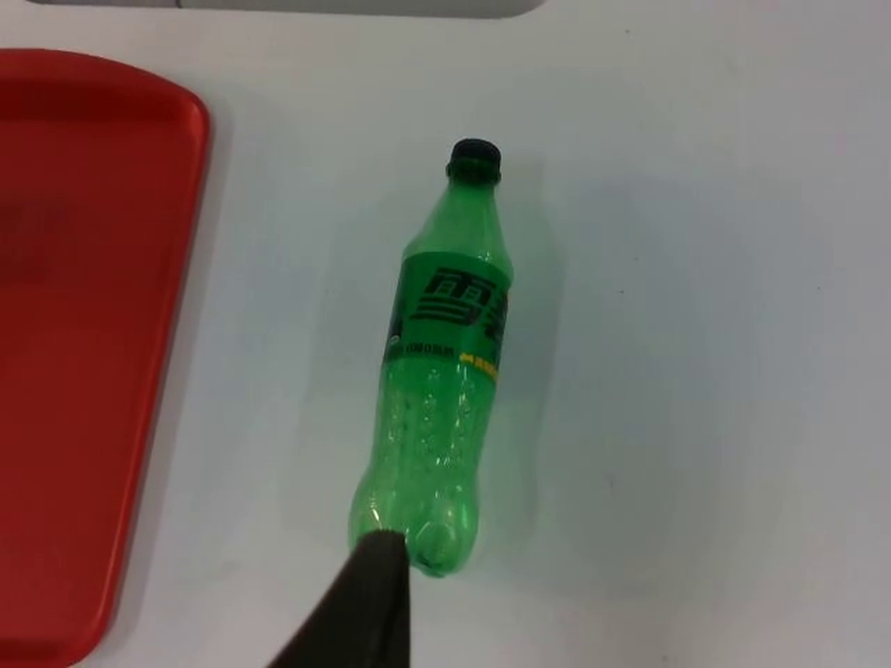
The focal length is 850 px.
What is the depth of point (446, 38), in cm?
56.8
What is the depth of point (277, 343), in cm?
49.1
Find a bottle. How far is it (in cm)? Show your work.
Location: (415, 490)
Edges: (386, 343), (498, 366)
Apparent size = √((498 - 386)² + (366 - 343)²) = 114 px
Real size ≈ 5.8 cm
Distance = focal length × real size / apparent size = 850 × 5.8 / 114 = 43.2 cm
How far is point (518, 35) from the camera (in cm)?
56.4
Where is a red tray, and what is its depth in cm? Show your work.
Location: (103, 142)
Edges: (104, 60), (104, 631)
Apparent size = 631 - 60 = 571 px
Real size ≈ 34.8 cm
Distance = focal length × real size / apparent size = 850 × 34.8 / 571 = 51.8 cm
